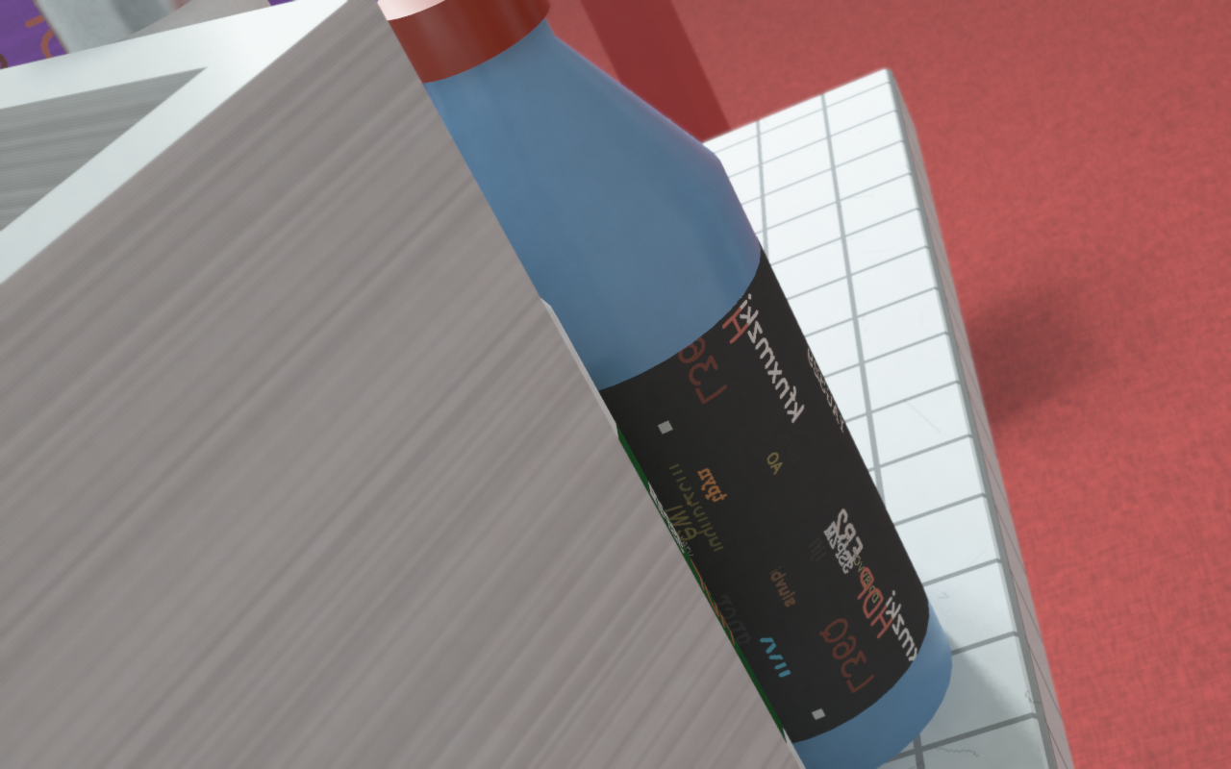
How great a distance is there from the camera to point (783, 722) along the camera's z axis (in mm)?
378

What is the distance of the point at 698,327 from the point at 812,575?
61 mm

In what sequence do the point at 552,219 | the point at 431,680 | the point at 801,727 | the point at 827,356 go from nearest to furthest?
the point at 431,680 < the point at 552,219 < the point at 801,727 < the point at 827,356

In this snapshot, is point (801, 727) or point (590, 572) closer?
point (590, 572)

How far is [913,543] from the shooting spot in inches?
17.43

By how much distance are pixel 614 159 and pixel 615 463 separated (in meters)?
0.119

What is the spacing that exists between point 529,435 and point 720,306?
13.3 centimetres

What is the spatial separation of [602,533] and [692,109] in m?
1.446

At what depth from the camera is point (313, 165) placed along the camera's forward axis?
0.188m

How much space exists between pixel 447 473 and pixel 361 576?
16mm

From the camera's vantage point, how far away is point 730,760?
23.8cm

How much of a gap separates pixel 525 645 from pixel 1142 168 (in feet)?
6.711

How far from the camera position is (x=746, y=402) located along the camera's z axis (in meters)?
0.345

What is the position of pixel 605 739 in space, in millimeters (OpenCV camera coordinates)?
(-1, 43, 220)

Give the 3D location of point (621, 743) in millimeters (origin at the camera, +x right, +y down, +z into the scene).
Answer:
(1, 44, 222)

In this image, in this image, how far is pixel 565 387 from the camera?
21.5 cm

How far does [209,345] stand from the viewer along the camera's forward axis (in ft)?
0.586

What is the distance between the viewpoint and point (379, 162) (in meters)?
0.194

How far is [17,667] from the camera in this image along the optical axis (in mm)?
164

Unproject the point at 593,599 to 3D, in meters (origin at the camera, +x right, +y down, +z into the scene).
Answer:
(-0.003, 0.026, 0.219)

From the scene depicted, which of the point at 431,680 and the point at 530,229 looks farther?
the point at 530,229

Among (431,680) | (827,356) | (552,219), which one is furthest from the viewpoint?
(827,356)

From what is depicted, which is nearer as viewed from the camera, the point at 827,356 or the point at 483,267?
the point at 483,267
